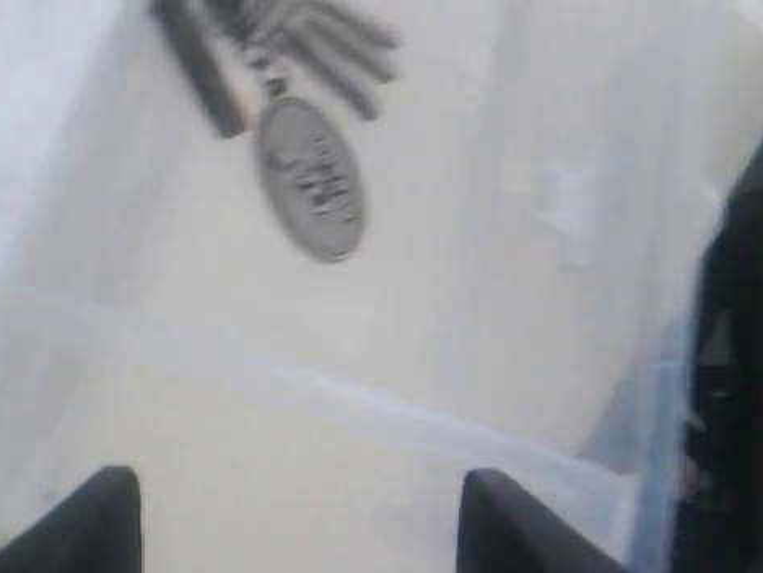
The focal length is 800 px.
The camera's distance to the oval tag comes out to 13.8 in.
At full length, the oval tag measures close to 3.0 in.
